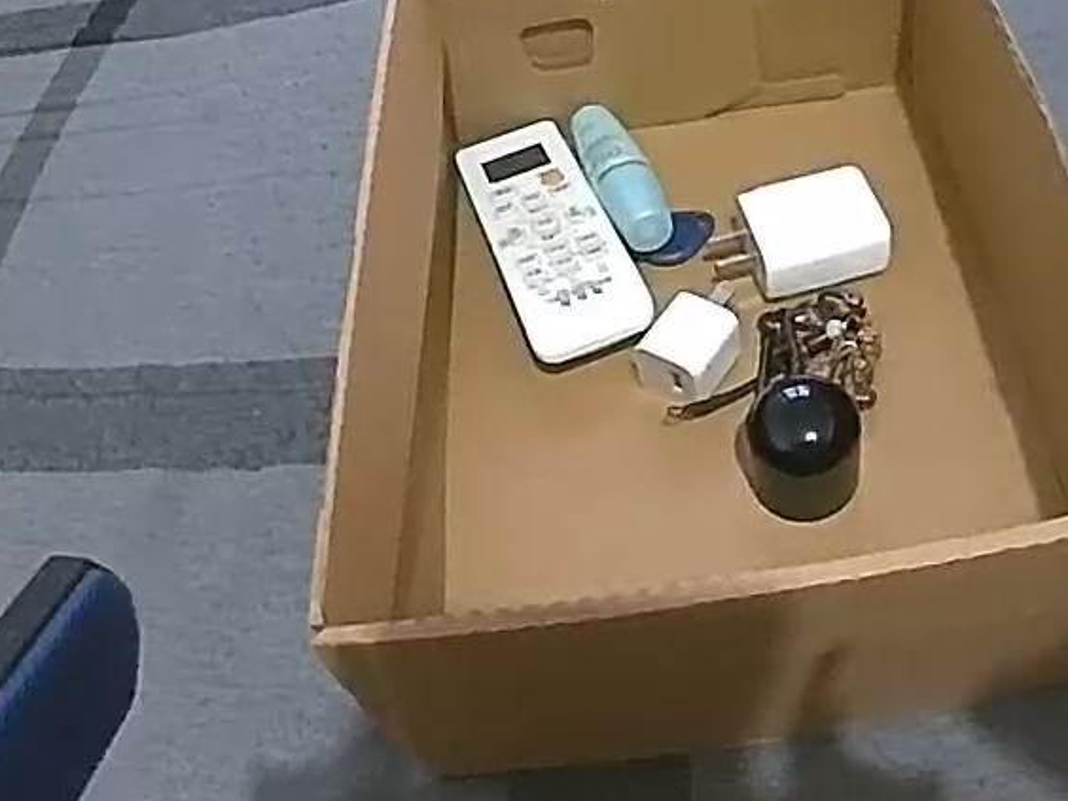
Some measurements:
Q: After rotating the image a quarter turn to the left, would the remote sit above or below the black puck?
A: below
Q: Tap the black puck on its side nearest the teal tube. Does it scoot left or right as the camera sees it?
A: right
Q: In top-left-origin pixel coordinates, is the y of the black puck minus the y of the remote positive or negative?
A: positive
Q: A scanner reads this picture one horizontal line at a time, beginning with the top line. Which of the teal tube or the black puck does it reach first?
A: the teal tube
